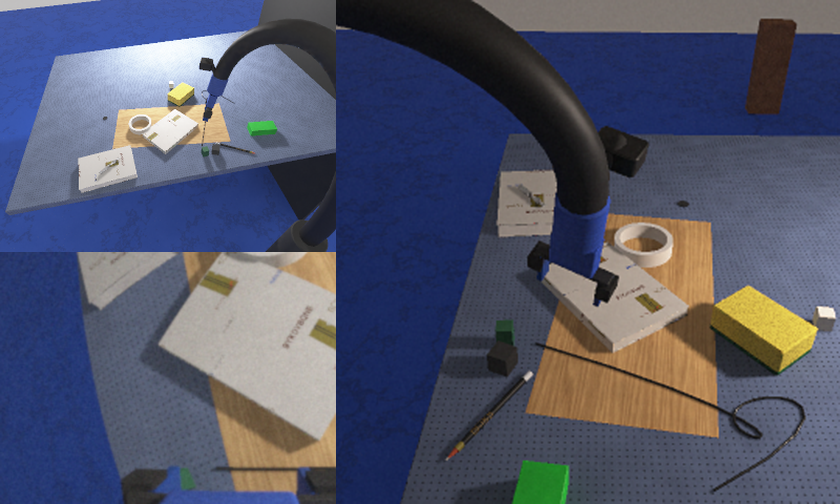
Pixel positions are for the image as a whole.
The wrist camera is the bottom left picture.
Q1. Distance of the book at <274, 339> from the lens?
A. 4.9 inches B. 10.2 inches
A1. B

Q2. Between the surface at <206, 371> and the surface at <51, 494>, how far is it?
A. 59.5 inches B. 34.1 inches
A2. A

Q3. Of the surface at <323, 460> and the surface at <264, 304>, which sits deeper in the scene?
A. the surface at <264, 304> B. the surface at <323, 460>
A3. A

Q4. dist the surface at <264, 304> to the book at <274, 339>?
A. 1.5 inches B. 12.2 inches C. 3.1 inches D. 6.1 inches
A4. A

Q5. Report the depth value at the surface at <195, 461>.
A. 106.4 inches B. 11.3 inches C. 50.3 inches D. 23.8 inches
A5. B

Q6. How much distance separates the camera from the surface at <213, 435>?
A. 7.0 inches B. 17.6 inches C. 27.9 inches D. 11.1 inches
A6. D

